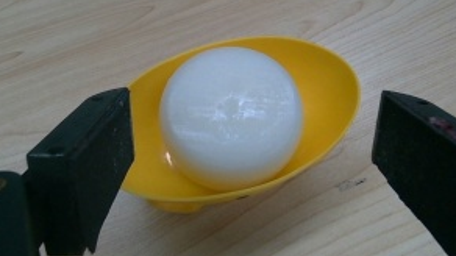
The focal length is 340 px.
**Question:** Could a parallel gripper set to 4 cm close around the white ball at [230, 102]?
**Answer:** No

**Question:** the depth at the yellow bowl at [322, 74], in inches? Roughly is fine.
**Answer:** 7 in

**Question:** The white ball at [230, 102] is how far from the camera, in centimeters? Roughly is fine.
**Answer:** 15 cm

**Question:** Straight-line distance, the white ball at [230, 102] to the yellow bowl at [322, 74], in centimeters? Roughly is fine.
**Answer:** 6 cm

